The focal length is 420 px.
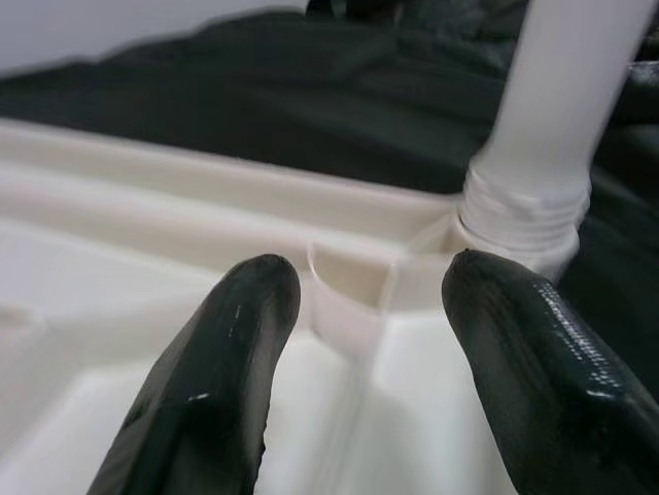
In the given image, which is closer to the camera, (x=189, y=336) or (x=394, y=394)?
(x=189, y=336)

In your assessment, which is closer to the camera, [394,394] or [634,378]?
[634,378]

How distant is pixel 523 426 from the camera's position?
65 mm

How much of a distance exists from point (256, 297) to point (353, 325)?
0.090 metres

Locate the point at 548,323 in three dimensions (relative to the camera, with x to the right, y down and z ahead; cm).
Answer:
(3.4, 1.2, 6.5)

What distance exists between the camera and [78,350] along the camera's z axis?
0.153m

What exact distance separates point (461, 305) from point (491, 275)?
0.045ft

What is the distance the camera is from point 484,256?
8.4cm

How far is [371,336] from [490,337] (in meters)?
0.083

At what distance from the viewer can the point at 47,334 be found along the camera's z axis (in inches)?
6.07

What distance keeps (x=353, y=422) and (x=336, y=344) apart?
0.104 feet

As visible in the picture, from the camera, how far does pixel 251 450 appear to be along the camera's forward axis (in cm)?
6.5

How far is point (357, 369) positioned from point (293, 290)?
0.064 metres

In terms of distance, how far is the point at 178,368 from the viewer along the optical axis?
0.060m

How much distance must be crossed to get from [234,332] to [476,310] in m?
0.047

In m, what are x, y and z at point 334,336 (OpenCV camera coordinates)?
(0.001, 0.034, 0.158)

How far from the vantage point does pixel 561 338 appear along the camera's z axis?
62 millimetres

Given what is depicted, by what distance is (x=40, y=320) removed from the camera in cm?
15.9

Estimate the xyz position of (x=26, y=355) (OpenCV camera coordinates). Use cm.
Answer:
(-11.2, 3.9, 14.9)

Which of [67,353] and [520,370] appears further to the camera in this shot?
[67,353]

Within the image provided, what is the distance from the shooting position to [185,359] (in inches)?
2.41
